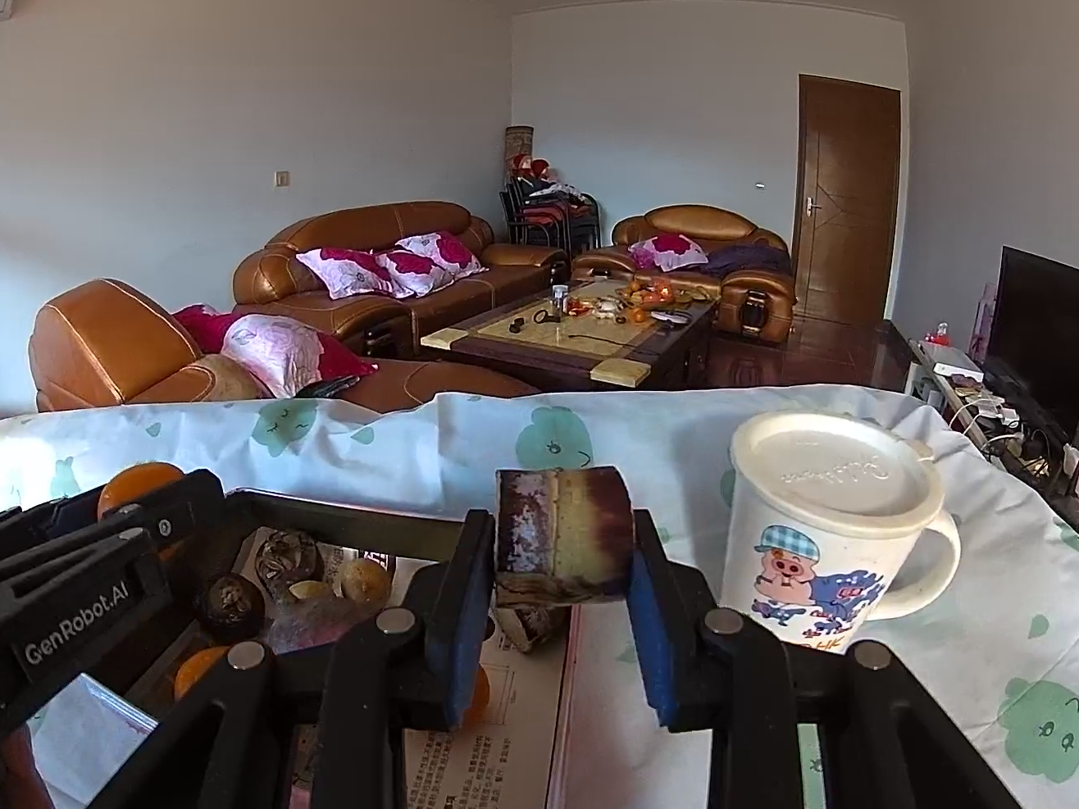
[request] When painting this scene from back to front, would the white mug be painted before the brown cylindrical sugarcane chunk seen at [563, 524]?
A. yes
B. no
[reply] A
[request] If the brown cylindrical sugarcane chunk and the white mug traded places, would the white mug then be on the left or right of the brown cylindrical sugarcane chunk in the photo?
A. left
B. right
[reply] A
[request] From the camera's viewpoint, would 'go left of the white mug' be a good hint for finding the brown cylindrical sugarcane chunk?
A. no
B. yes
[reply] B
